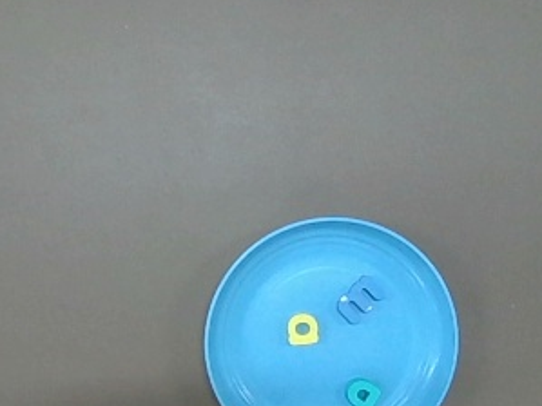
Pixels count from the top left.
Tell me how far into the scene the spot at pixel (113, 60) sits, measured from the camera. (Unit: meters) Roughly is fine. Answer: 0.57 meters
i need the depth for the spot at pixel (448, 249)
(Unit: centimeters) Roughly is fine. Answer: 58 centimeters
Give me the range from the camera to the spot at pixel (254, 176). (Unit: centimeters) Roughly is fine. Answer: 57 centimeters
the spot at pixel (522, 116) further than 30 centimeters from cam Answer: yes
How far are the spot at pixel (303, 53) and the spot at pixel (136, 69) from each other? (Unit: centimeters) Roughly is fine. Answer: 13 centimeters
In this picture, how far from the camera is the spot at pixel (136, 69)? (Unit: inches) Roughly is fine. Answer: 22 inches
